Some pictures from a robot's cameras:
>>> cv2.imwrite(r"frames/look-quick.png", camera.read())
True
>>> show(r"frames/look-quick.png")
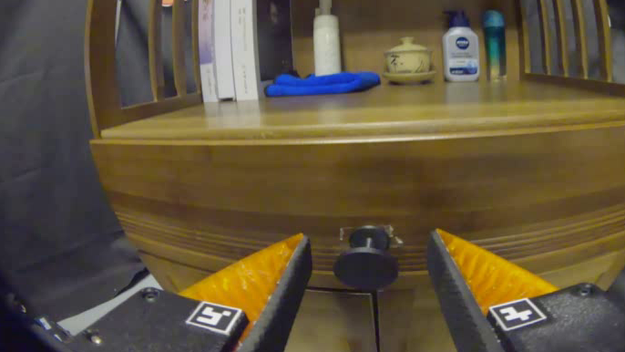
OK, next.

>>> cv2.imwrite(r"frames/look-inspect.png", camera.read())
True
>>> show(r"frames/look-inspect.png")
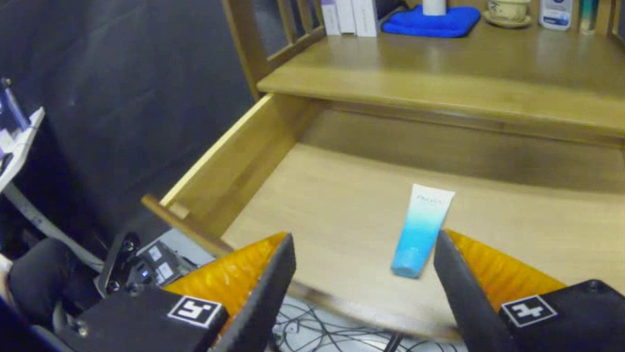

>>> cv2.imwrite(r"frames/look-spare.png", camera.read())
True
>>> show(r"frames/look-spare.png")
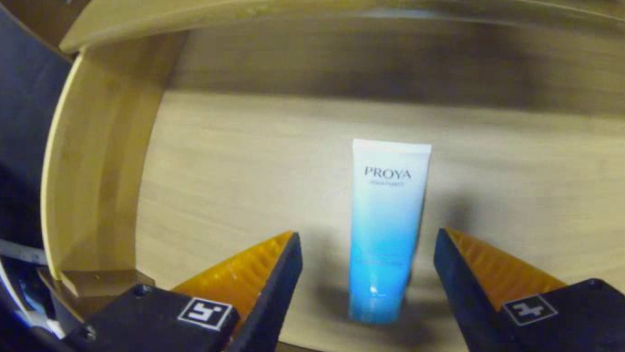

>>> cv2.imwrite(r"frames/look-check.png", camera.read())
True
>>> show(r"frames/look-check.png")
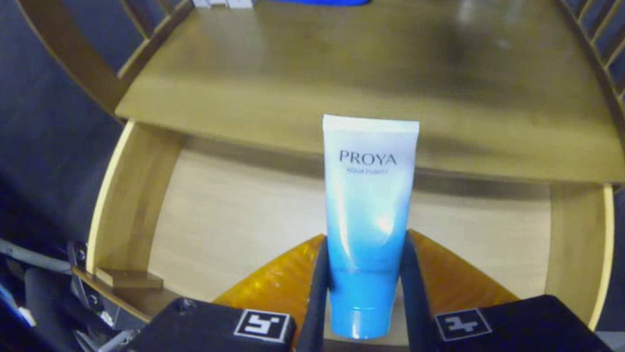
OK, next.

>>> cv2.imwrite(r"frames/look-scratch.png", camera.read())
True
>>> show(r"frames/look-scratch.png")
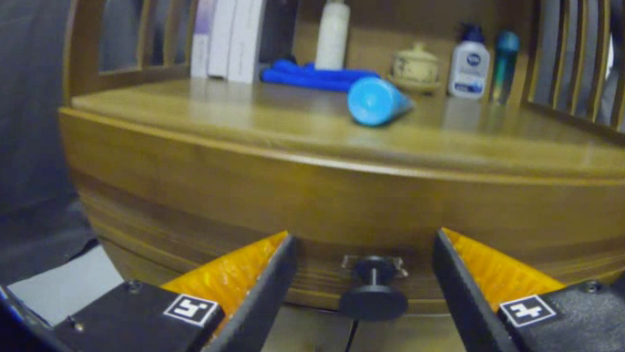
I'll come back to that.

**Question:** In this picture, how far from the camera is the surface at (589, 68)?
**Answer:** 8.5 inches

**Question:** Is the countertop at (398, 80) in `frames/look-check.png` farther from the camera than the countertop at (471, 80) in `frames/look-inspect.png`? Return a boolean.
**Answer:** false

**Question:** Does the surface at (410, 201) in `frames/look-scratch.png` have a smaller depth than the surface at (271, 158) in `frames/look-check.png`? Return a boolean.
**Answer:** true

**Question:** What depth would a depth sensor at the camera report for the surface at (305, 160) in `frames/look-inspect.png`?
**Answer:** 16.6 inches

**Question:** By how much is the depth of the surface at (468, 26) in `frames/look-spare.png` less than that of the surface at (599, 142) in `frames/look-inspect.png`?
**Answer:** 3.7 inches

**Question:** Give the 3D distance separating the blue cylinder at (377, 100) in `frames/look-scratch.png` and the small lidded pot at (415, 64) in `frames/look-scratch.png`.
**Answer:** 9.3 inches

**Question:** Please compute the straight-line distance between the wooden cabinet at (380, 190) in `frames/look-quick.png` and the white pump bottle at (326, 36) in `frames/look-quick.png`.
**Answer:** 14.6 inches

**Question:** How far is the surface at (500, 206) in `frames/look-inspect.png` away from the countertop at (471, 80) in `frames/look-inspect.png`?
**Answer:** 6.5 inches

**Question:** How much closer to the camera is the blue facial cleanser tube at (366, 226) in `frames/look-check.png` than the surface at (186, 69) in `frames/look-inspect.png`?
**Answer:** 35.5 inches

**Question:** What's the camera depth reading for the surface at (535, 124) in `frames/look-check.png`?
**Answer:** 7.4 inches

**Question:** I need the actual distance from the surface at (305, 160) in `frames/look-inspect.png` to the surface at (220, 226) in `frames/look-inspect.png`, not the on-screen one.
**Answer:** 6.4 inches

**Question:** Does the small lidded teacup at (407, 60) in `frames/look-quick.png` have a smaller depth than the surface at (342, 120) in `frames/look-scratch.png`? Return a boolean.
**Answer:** false

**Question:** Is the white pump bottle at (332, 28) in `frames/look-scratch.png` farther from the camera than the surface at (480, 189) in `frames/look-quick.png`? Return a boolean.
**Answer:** true

